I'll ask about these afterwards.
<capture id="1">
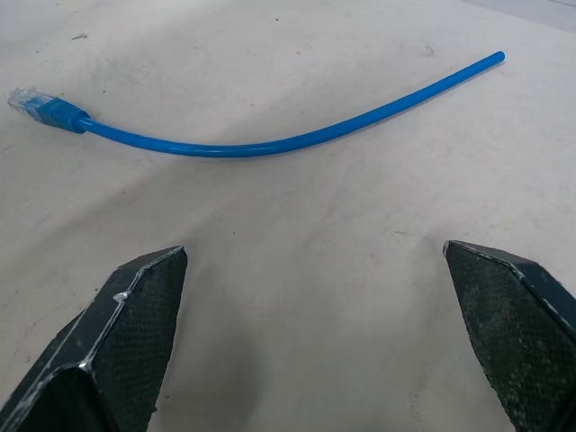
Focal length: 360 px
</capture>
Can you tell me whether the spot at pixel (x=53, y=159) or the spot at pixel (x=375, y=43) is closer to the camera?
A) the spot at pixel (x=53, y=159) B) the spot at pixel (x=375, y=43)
A
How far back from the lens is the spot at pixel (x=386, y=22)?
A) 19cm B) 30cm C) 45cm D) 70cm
A
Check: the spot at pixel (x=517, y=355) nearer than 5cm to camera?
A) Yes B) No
B
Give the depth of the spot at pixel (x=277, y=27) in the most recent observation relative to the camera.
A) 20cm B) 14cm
A
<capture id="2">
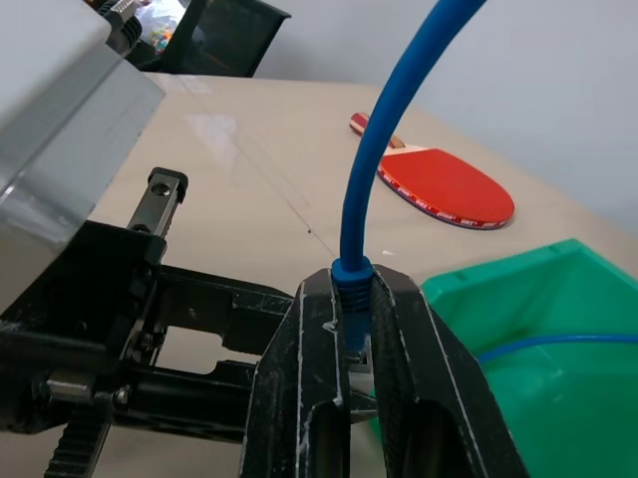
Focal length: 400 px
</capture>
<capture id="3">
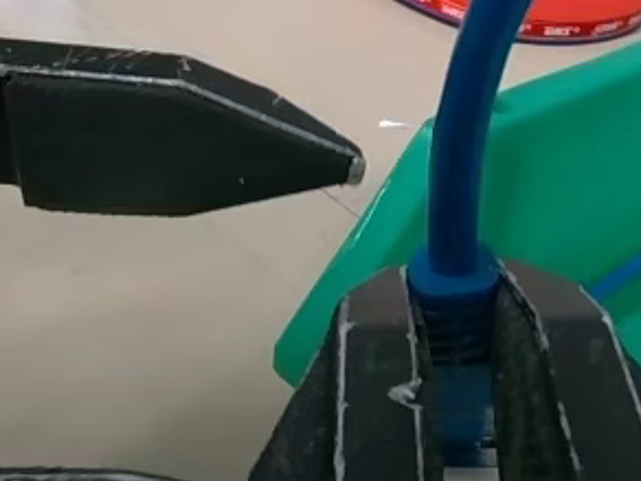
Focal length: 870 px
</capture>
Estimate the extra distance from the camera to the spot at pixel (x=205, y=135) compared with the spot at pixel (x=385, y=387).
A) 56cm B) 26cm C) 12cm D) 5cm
D
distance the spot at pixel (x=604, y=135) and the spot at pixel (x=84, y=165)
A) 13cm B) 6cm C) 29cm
A
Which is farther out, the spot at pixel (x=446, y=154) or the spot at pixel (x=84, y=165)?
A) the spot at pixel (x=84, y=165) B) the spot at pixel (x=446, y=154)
A
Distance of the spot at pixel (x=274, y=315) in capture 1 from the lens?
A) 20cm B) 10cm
B
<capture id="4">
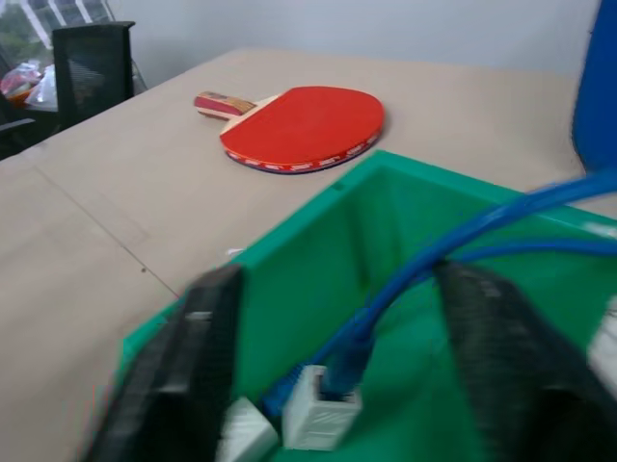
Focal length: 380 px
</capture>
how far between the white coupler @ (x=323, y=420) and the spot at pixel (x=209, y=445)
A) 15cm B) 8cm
B
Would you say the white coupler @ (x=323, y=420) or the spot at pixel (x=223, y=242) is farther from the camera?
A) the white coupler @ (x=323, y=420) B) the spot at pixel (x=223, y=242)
B
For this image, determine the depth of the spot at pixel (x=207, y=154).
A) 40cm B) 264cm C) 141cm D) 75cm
A
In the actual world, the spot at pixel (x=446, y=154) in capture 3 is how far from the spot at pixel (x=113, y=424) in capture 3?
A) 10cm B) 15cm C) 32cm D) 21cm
B
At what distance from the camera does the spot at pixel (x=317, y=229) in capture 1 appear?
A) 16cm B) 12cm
B
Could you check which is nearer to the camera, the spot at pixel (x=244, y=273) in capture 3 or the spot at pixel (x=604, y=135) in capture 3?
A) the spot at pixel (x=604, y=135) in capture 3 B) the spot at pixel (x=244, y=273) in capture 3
A
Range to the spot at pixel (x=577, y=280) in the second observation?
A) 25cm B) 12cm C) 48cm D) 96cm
A
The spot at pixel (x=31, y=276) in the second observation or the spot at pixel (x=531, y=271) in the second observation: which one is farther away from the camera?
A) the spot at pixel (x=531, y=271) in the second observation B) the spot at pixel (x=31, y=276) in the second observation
A
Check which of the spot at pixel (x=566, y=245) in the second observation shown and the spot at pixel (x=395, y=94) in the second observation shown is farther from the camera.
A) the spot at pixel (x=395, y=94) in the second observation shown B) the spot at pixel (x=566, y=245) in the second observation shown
B
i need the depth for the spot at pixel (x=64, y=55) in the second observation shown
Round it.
6cm
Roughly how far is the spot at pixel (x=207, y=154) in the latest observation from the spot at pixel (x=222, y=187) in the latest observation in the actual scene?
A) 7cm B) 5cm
A
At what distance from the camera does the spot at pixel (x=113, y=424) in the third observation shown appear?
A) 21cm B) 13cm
A
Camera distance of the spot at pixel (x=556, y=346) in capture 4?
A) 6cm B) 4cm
A
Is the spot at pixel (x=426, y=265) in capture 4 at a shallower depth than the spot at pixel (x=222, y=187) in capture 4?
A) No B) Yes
B
